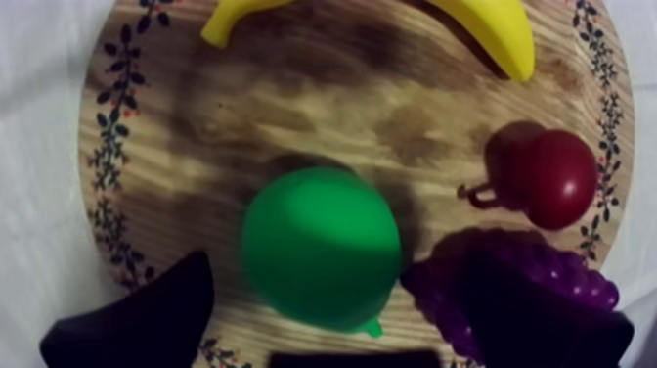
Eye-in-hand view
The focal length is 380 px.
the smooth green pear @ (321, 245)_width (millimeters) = 64
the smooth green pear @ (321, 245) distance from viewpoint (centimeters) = 13.3
